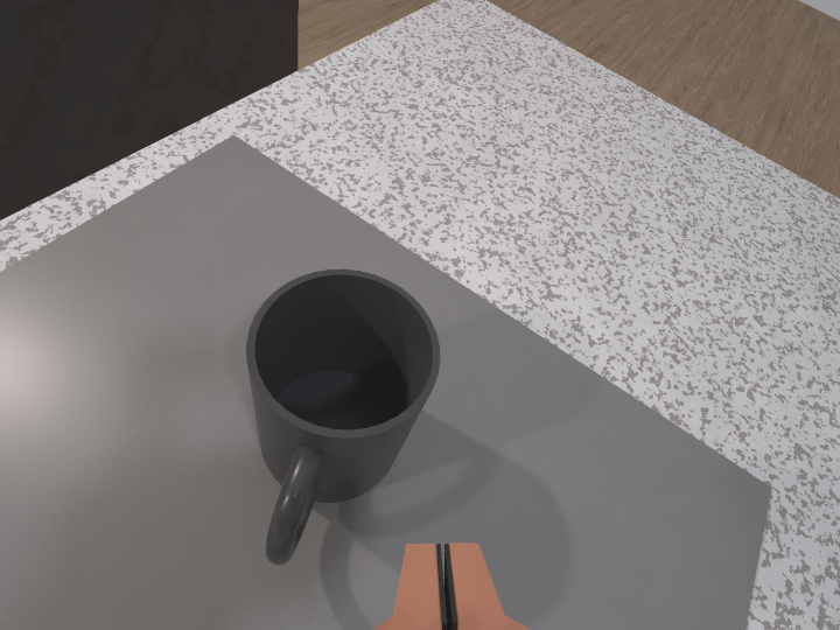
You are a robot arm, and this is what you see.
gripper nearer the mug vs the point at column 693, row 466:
mug
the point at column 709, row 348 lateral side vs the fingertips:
right
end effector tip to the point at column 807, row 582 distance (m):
0.293
